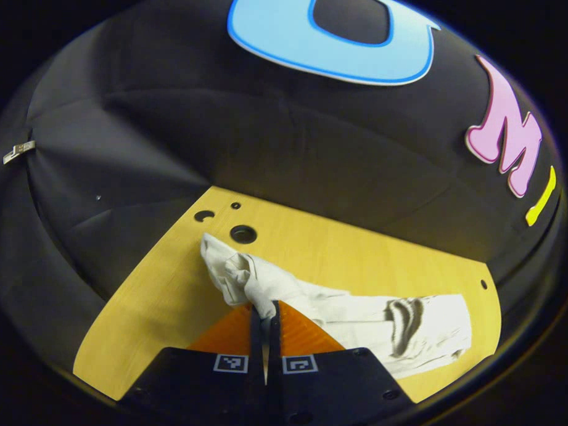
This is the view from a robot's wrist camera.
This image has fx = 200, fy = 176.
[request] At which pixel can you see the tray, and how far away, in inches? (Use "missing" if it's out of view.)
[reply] missing
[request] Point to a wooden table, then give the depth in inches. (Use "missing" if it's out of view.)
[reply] 367,261, 15.3 in
